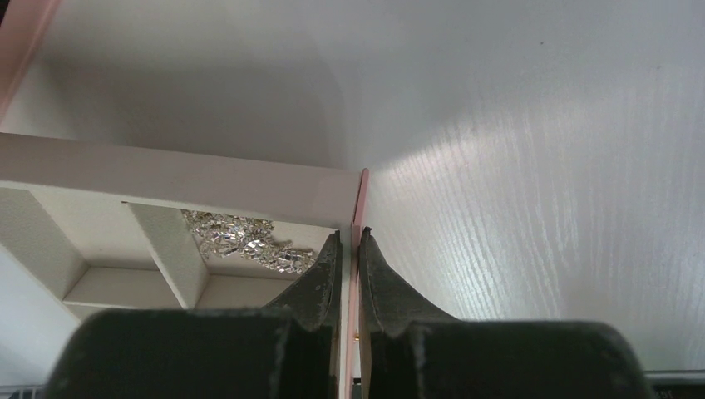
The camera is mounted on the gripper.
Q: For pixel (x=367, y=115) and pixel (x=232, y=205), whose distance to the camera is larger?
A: pixel (x=367, y=115)
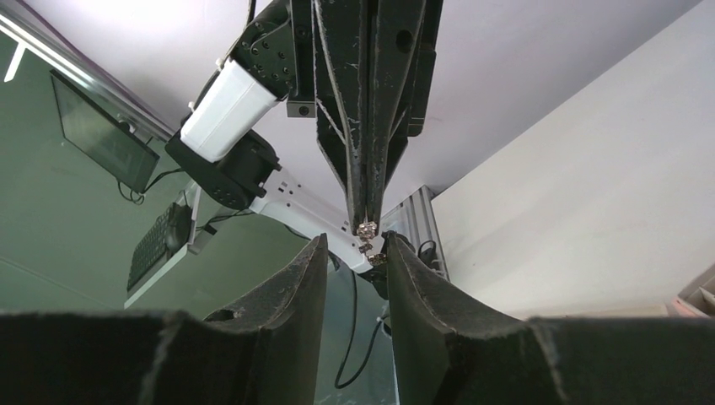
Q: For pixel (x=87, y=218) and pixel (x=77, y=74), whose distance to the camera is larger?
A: pixel (x=87, y=218)
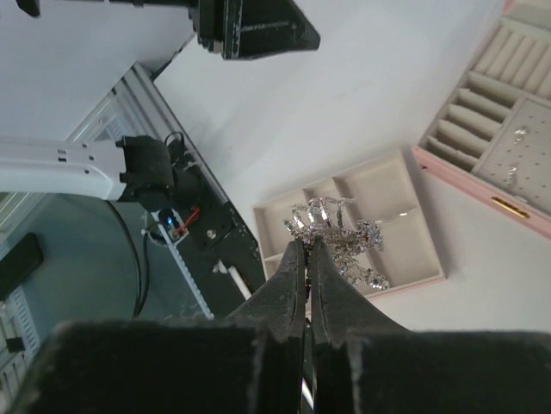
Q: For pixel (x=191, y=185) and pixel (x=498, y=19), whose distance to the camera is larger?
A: pixel (x=191, y=185)
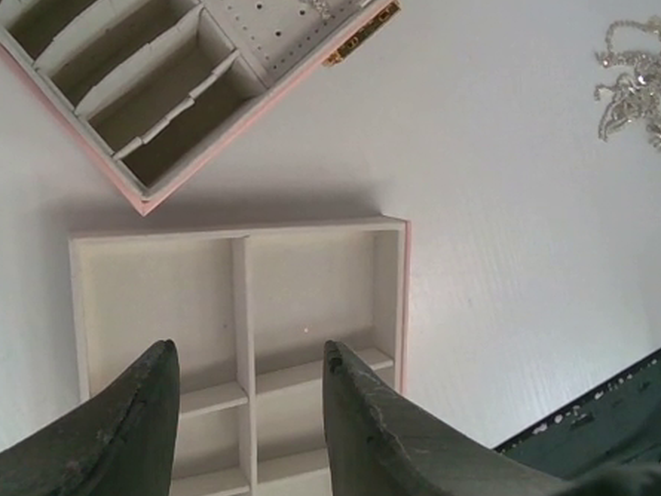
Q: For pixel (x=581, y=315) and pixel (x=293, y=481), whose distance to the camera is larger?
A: pixel (x=581, y=315)
